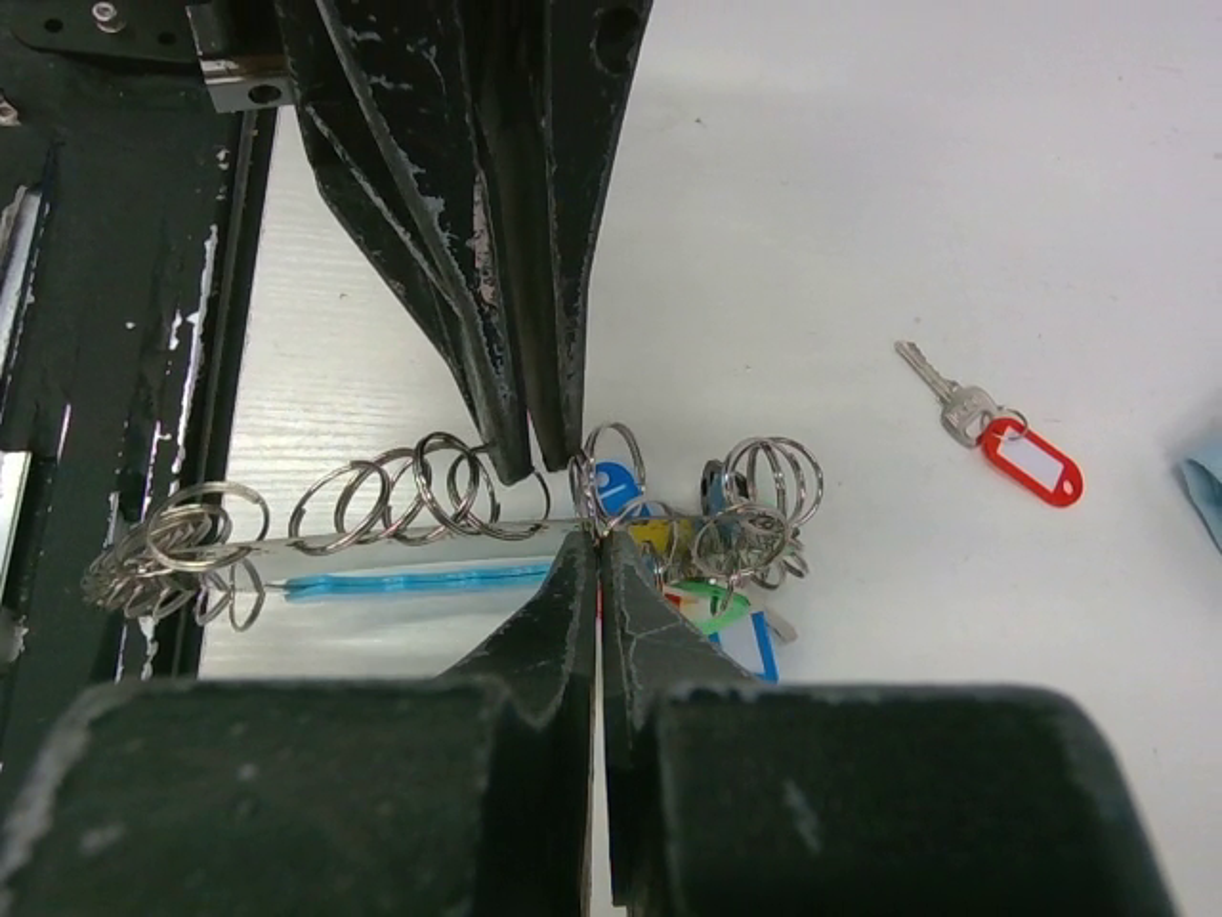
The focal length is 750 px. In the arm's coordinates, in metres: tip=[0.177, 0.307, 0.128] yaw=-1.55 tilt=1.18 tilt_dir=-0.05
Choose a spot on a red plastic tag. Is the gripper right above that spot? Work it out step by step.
Red plastic tag: pixel (991, 432)
Where the gripper would land: (549, 601)
Error right in the picture ~ 0.177 m
Error up in the picture ~ 0.068 m
Picture right, in the arm's axes = (cos(yaw), sin(yaw)) = (cos(-1.55), sin(-1.55)) = (0.021, -1.000)
Picture up, in the arm's axes = (-sin(yaw), cos(yaw)) = (1.000, 0.021)
Move = error right * picture right + error up * picture up = 0.177 * (0.021, -1.000) + 0.068 * (1.000, 0.021) = (0.072, -0.176) m
Target = tip + move = (0.177, 0.307) + (0.072, -0.176) = (0.249, 0.131) m
Length of the move = sqrt(0.072**2 + (-0.176)**2) = 0.190 m
Lined up (within 0.02 m)? 0.190 >= 0.02, so no
